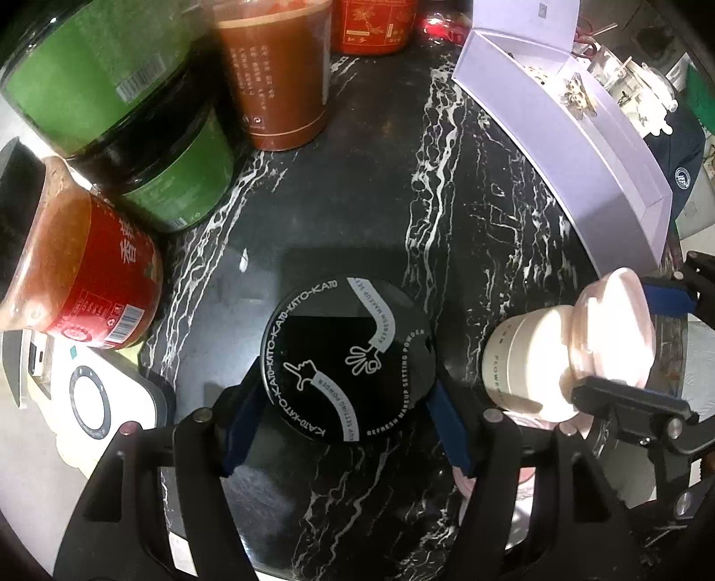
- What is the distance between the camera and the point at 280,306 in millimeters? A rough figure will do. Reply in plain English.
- The depth is 100 millimeters.
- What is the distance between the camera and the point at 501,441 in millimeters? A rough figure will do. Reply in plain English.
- The depth is 61 millimeters.
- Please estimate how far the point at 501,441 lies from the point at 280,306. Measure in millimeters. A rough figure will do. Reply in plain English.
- They're about 88 millimeters apart.
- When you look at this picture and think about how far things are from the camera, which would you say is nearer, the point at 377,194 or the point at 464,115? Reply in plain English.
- The nearer one is the point at 377,194.
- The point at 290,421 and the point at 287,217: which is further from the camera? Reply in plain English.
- The point at 287,217 sits farther back.
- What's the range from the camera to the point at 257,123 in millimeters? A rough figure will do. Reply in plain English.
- 125 millimeters or so.
